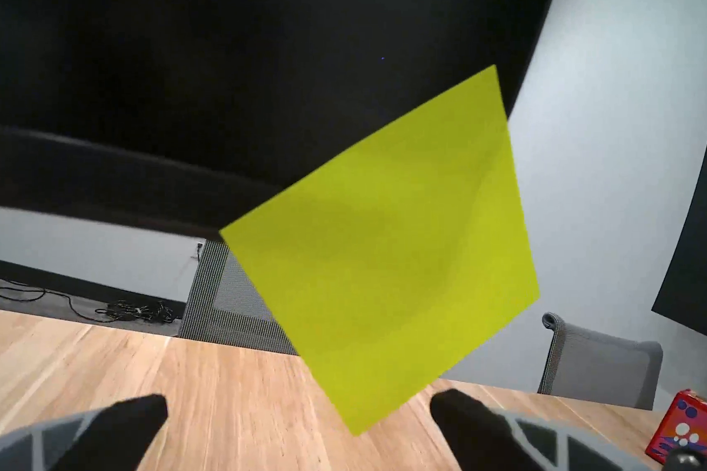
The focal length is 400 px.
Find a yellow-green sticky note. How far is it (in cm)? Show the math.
Position in the image: (391, 261)
Edges: (286, 334), (517, 185)
Span in pixels = √((517 - 286)² + (334 - 185)²) = 275 px
True span ≈ 7.4 cm
Distance = focal length × true span / span in pixels = 400 × 7.4 / 275 = 10.8 cm
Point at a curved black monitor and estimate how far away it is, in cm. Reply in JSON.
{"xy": [206, 40], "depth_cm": 6.5}
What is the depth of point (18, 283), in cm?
222.8
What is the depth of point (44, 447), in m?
0.07
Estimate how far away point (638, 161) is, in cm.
128.9
